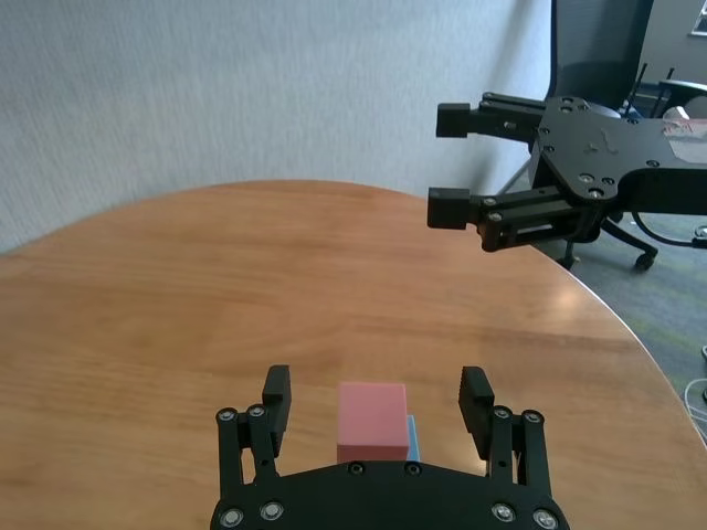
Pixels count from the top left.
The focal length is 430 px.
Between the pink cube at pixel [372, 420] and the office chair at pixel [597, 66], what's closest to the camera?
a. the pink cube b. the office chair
a
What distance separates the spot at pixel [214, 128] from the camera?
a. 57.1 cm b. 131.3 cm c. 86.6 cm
a
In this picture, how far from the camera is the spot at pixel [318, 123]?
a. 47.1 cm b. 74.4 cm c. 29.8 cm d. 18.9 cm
b
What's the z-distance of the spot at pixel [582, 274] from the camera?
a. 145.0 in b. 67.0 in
b
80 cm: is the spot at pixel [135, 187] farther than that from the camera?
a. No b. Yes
a
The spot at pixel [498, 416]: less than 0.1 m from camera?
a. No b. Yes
a
